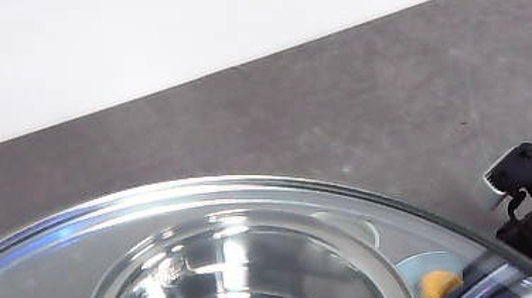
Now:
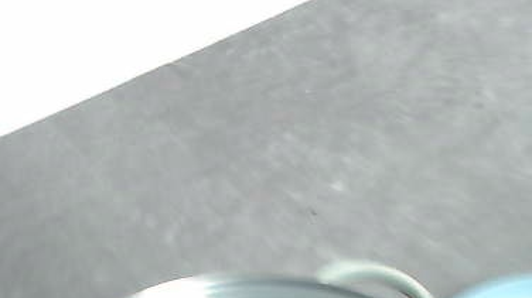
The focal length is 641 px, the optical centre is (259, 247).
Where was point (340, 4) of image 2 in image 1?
[373, 34]
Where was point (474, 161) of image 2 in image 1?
[450, 162]
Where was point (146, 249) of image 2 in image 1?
hidden
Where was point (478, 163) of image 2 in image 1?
[453, 163]
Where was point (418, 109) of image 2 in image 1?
[417, 120]
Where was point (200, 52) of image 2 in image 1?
[259, 61]
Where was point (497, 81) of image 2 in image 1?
[482, 105]
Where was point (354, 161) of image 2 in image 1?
[362, 153]
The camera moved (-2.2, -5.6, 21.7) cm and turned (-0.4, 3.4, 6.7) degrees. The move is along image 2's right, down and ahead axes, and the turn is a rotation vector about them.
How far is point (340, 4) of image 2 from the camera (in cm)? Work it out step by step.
Same point in image 1: (373, 34)
Lens distortion: small
Corrected for the turn = (373, 34) rotated by (0.4, -3.4, -6.7) degrees = (309, 21)
Parallax in x = 309 - 340 = -31 px
Pixels from centre = 309 - 259 = 50 px
Depth = (focal length * move right - pixels from centre * move ahead) / parallax = (641 * (-2.2) - 50 * 21.7) / (-31) = (-1410.2 - 1085) / (-31) = -2495.2 / (-31) = 80.5 cm
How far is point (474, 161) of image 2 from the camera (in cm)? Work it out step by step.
Same point in image 1: (450, 162)
Lens distortion: small
Corrected for the turn = (450, 162) rotated by (0.4, -3.4, -6.7) degrees = (398, 140)
Parallax in x = 398 - 474 = -76 px
Pixels from centre = 398 - 259 = 139 px
Depth = (focal length * move right - pixels from centre * move ahead) / parallax = (641 * (-2.2) - 139 * 21.7) / (-76) = (-1410.2 - 3016.3) / (-76) = -4426.5 / (-76) = 58.2 cm
